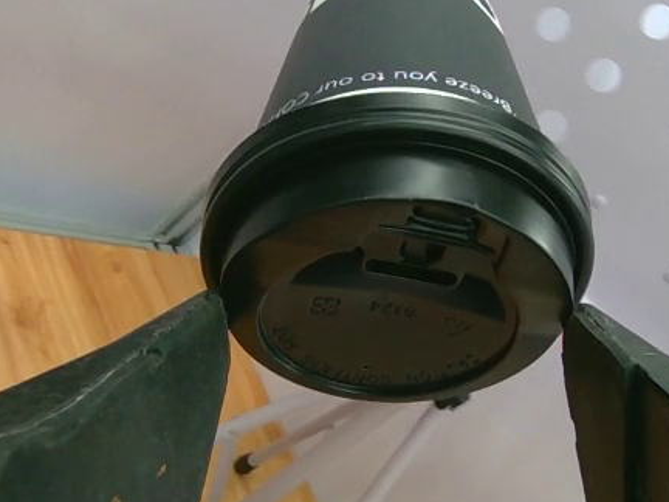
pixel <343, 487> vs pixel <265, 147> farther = Pixel <343, 487>.
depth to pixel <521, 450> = 65.0 cm.
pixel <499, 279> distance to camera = 12.8 cm.
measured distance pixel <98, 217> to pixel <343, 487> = 43.5 cm.
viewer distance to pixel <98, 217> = 85.0 cm.
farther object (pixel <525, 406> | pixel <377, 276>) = Pixel <525, 406>.
